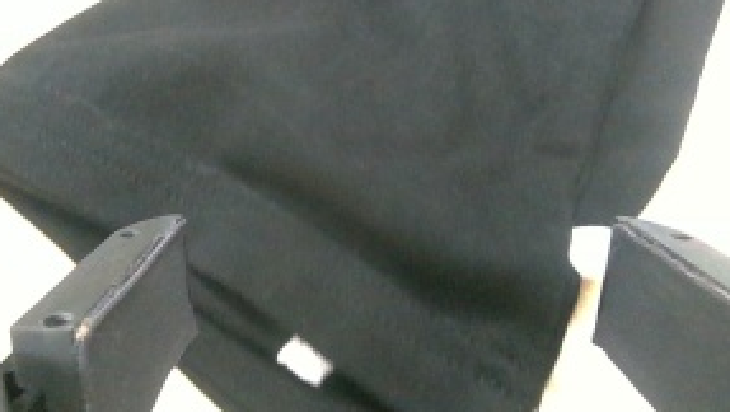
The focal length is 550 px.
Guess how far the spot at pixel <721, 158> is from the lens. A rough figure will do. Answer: 15 centimeters
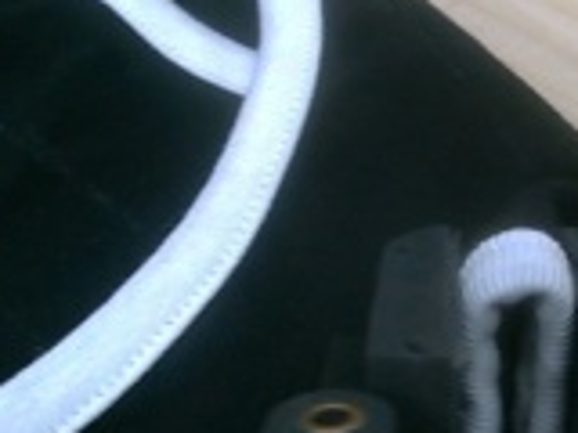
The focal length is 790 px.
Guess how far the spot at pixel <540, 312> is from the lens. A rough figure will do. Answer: 8 centimeters
